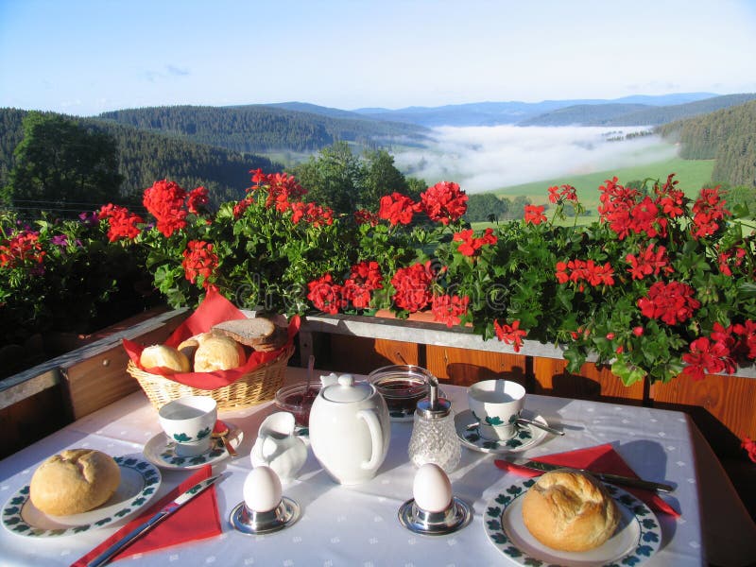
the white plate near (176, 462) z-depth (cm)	100.0
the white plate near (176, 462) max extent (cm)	13.0
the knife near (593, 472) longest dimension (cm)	22.2
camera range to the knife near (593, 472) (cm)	94.6
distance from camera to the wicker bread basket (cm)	114.4
